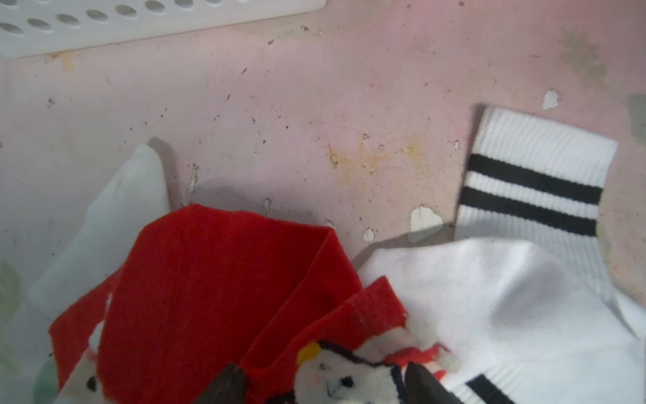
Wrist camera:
Quick check: how far is pixel (162, 365) from pixel (160, 274)? Use inches. Answer: 1.3 inches
What's the range from the camera to pixel (162, 365)? Use inches. Answer: 3.9 inches
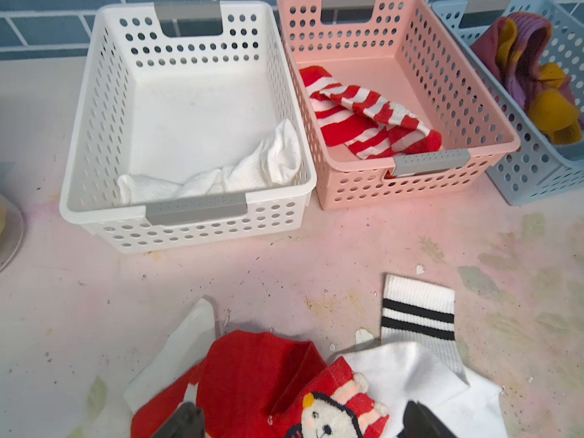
Quick check: how far is pixel (155, 88) from pixel (36, 105)? Use inches. Answer: 6.0 inches
What's the range from the camera to pixel (36, 105)? Use inches. Answer: 16.2 inches
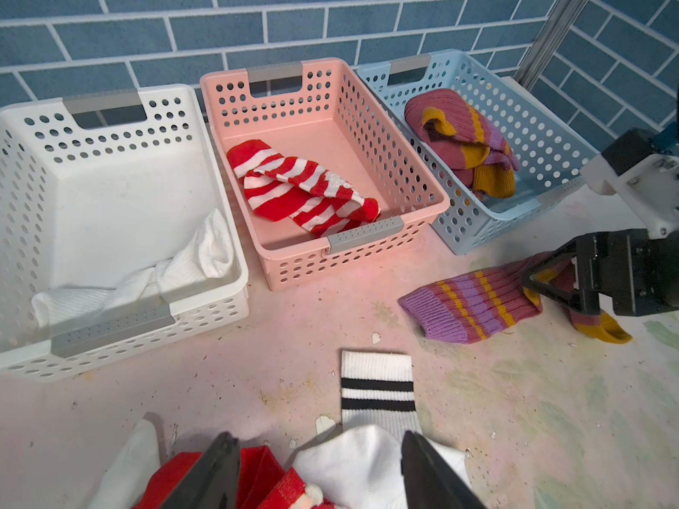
Quick check: how far is pixel (222, 471) from pixel (129, 84)? Use inches. Answer: 19.7 inches
What's the range from the camera to pixel (589, 479)? Use inches. Answer: 10.6 inches
